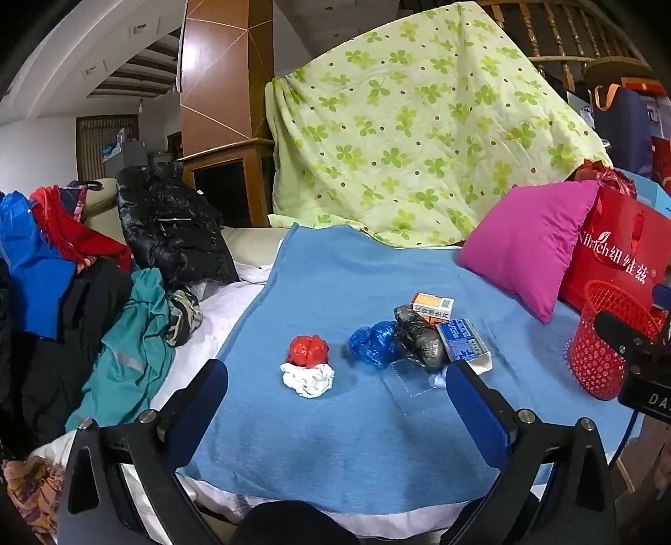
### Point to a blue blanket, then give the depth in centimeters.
column 336, row 453, 27.8cm

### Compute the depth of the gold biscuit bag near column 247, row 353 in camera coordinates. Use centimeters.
This photo doesn't show any gold biscuit bag.

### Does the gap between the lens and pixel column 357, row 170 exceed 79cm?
yes

